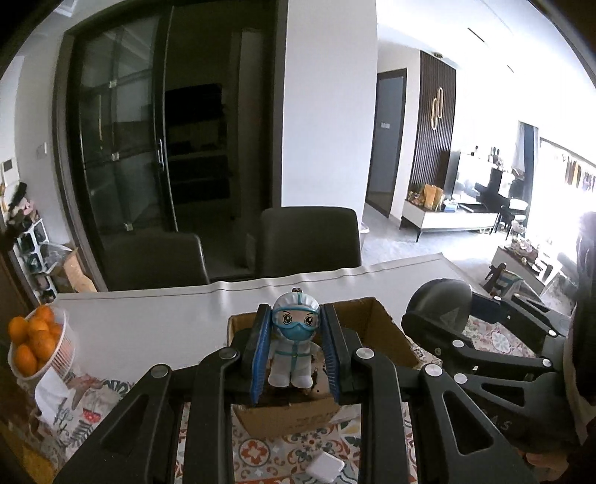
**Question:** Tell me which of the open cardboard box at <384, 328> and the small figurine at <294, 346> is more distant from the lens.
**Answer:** the open cardboard box

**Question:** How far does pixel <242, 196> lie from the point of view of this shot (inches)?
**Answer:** ~60.5 inches

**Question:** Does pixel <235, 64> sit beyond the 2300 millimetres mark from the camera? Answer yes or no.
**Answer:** no

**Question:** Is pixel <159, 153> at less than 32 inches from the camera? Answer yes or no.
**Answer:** no

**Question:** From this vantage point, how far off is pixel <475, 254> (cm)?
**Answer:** ~222.9 centimetres

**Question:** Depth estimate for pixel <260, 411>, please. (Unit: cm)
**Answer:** ~18.5 centimetres

